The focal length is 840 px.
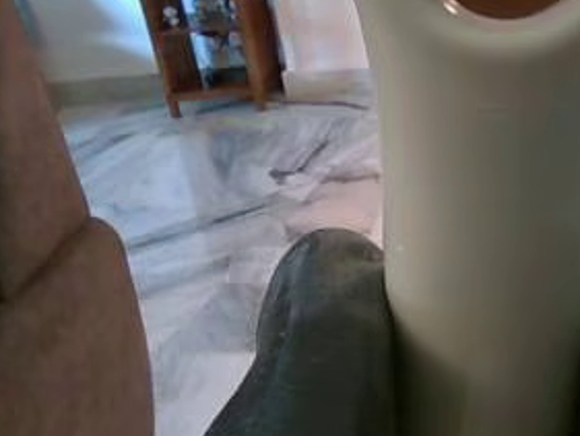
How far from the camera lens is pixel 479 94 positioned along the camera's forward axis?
6.2 cm

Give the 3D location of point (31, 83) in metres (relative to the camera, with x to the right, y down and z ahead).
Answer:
(-0.272, -0.144, 0.963)

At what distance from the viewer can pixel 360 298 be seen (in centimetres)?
8.3

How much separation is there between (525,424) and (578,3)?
1.60 inches

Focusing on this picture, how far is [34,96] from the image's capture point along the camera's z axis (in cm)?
96.4

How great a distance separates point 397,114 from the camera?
0.227 feet

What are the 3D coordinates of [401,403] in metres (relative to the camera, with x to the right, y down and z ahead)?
(0.011, 0.019, 0.085)

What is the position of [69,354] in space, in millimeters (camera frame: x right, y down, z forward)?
(-236, 148, 963)

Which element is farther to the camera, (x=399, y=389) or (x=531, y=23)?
(x=399, y=389)

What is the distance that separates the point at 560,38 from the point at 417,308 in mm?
28

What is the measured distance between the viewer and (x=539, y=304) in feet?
0.236

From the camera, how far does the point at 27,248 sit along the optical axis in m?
0.940

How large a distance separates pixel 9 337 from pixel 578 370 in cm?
87.3

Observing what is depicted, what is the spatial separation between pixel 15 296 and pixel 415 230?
2.923 feet

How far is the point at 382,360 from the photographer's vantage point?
7.6 centimetres

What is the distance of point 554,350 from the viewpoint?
0.075 m

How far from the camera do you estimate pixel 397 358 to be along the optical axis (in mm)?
81

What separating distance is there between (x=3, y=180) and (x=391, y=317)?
0.883 meters
